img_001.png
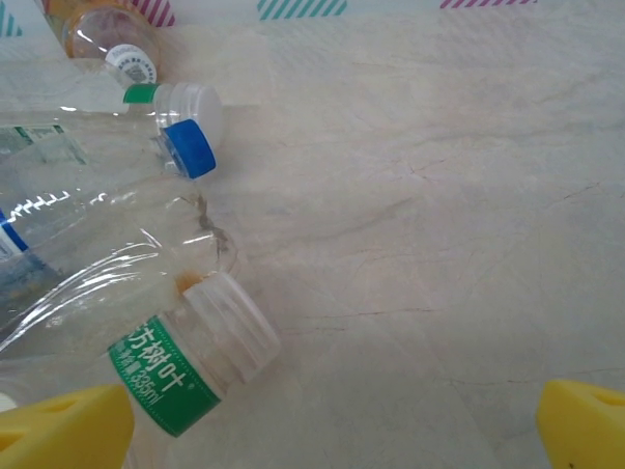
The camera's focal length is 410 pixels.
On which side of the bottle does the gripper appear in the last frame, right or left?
right

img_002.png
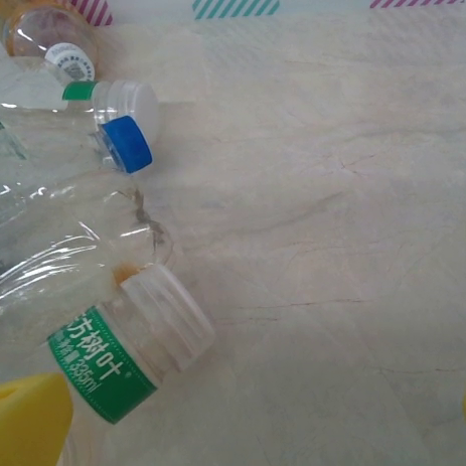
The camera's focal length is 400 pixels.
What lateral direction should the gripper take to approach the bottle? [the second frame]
left

